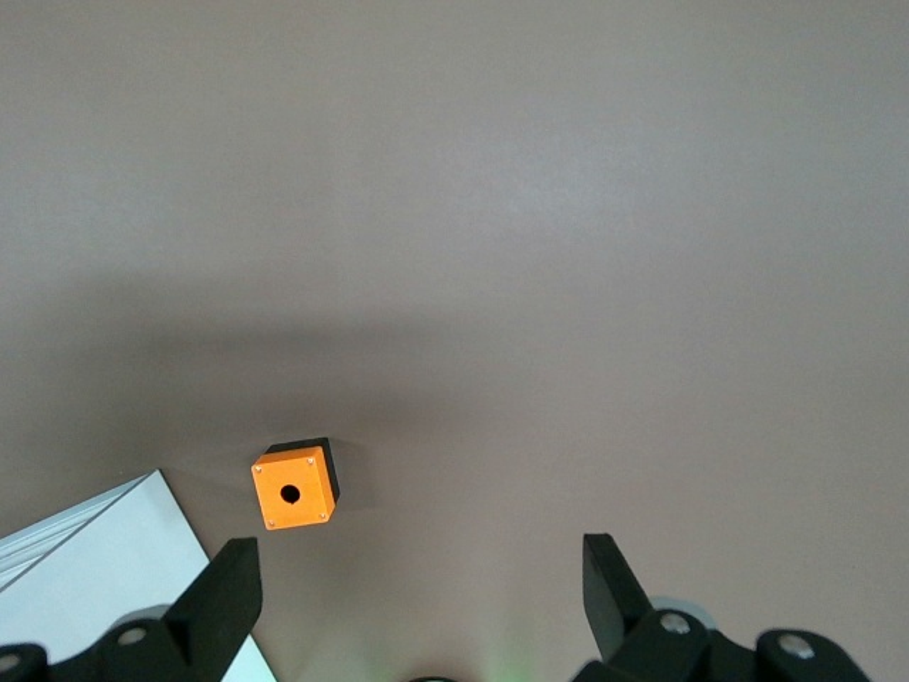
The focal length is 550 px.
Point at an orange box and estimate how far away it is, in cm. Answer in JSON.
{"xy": [294, 479], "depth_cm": 59.7}
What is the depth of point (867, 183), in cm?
59.6
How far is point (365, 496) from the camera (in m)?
0.67
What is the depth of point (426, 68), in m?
0.58
